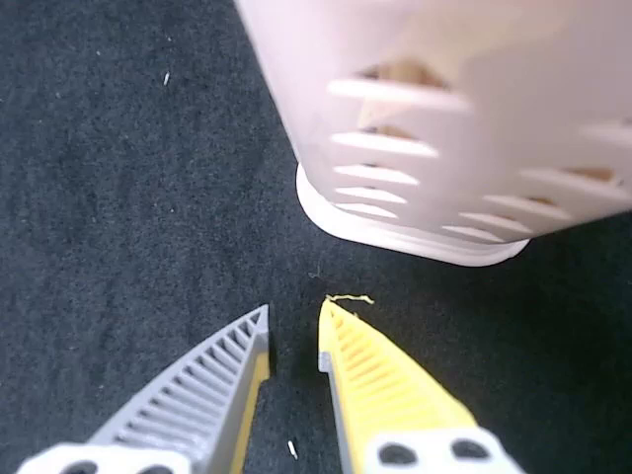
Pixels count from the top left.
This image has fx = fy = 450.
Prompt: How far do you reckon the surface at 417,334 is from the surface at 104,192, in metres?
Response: about 0.114 metres

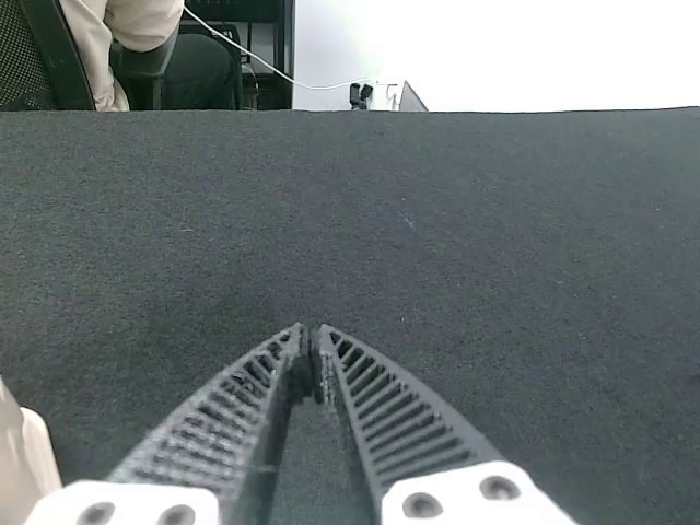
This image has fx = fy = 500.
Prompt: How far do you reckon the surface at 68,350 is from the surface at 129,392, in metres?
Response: about 0.043 metres

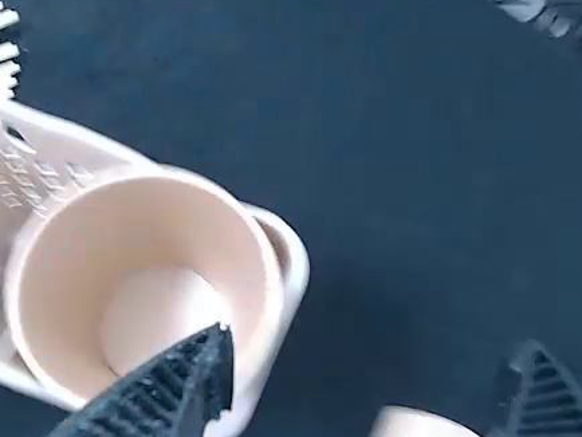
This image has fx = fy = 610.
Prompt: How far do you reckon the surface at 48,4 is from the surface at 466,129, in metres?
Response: about 0.264 metres

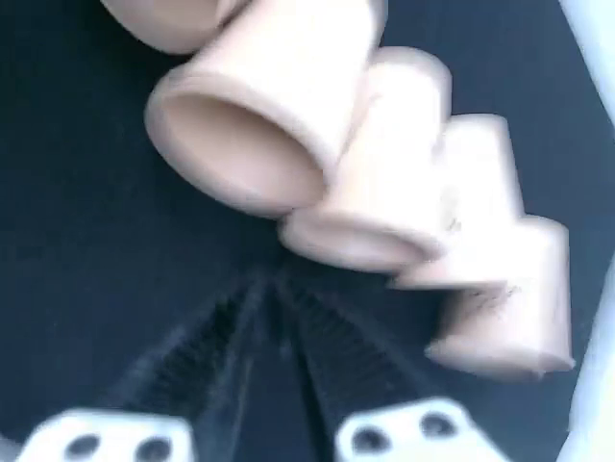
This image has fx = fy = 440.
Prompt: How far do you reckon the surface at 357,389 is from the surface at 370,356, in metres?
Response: about 0.010 metres

